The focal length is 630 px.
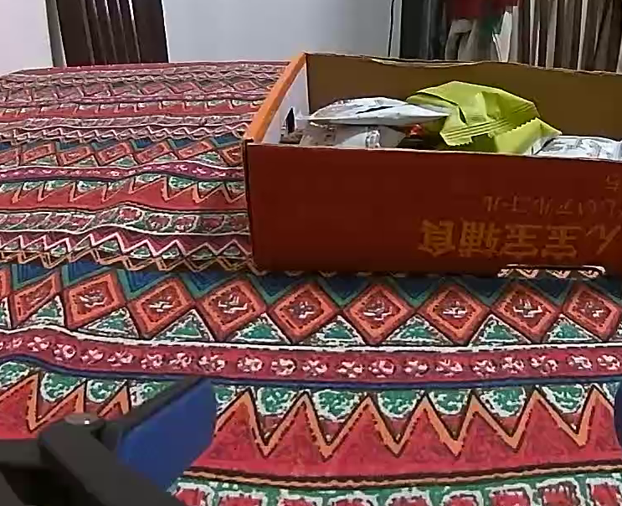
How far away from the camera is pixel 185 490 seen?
0.204 metres

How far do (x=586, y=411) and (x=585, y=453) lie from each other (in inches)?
0.94

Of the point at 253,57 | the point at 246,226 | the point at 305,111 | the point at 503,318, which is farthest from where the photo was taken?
the point at 253,57

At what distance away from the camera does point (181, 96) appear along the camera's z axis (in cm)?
63.3

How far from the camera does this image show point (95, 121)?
0.569 meters

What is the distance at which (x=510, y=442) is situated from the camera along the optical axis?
0.717 feet

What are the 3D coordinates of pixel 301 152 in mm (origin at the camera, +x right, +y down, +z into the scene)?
(-5, -47, 295)

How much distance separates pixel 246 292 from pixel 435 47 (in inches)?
63.17

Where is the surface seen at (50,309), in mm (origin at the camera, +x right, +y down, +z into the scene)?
(-131, 29, 295)

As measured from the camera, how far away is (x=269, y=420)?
0.236m

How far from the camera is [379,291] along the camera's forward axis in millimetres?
312

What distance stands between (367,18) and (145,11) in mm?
953

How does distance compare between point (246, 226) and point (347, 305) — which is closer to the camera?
point (347, 305)

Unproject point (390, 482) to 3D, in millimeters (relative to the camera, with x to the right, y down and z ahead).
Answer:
(26, 80, 207)

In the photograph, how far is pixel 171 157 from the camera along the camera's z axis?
479 mm

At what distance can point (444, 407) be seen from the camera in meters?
0.239

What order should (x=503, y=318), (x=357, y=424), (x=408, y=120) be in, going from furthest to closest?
1. (x=408, y=120)
2. (x=503, y=318)
3. (x=357, y=424)

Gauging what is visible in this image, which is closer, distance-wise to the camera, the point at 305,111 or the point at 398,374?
the point at 398,374

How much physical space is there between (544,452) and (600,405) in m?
0.039

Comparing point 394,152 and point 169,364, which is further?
point 394,152

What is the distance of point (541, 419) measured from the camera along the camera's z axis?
228 millimetres

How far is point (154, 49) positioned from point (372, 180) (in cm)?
106.2

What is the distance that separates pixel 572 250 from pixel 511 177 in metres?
0.057
